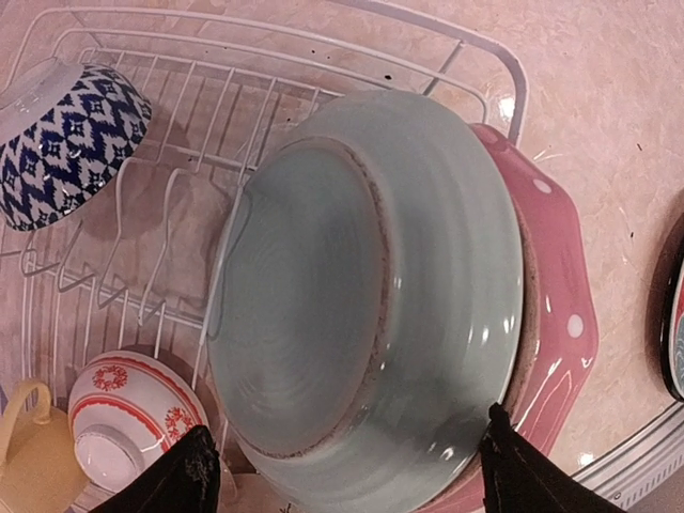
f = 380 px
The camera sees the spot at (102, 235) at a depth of 0.250 m.
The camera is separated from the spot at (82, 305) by 0.254 m.
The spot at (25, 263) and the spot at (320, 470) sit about 0.308 m from each other.
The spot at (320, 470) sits 0.116 m from the camera.
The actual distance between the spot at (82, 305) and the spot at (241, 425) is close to 0.195 m.
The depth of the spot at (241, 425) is 0.154 m.
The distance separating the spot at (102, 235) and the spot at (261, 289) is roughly 0.183 m.
